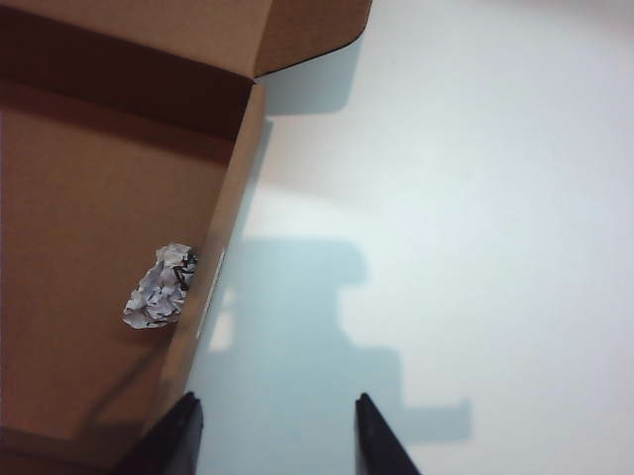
**lateral offset of the box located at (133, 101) from the gripper fingers? [millimetres]**
100 to the left

**From the fingertips, how far forward (along the gripper axis) is the box? [millimetres]**
188

**Should the gripper go up or down in the onboard camera view so it's aimed squarely at the box?**
up

